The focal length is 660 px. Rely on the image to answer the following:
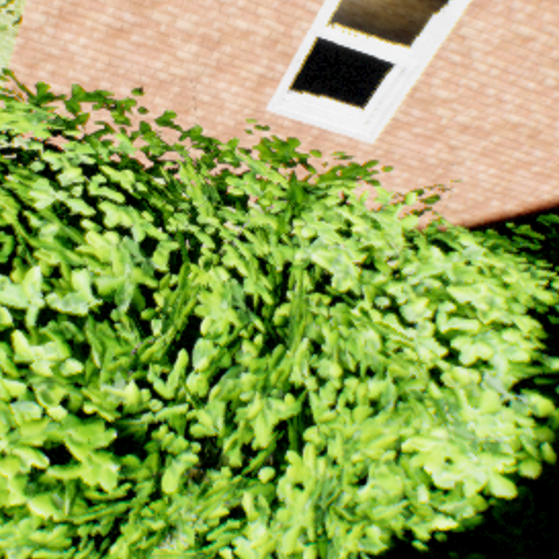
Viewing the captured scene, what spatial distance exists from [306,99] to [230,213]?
5986 mm

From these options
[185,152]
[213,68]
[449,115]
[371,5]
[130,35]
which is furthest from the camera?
[371,5]

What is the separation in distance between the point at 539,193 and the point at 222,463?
160 inches

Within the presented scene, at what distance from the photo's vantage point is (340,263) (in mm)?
2464

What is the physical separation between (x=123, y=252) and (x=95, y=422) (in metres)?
0.55

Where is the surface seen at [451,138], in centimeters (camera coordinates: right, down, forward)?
(148, -128, 587)

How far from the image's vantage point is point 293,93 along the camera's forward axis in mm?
7956

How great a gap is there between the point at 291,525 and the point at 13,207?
1.20 metres

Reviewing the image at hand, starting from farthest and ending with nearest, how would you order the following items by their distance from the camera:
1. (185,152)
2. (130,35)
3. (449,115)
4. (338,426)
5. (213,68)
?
(449,115), (213,68), (130,35), (185,152), (338,426)

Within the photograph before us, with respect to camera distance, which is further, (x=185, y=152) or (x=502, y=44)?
(x=502, y=44)

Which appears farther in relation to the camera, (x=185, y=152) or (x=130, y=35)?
(x=130, y=35)

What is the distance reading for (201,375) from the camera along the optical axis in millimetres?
1949

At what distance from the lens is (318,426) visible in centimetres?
208

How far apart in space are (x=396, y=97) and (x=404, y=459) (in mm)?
3874

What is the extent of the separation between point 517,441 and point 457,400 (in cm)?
24

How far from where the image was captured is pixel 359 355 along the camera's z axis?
2120 millimetres

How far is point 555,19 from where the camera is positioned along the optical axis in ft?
16.8

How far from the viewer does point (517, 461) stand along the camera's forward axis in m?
2.21

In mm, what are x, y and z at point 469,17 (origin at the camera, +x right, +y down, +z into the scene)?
(1461, -2034, 4977)

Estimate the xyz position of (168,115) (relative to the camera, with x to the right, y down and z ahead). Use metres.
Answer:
(-0.41, -0.61, 2.32)

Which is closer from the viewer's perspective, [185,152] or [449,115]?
[185,152]

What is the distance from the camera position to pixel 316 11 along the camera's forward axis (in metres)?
4.73

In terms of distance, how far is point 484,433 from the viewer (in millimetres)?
2119
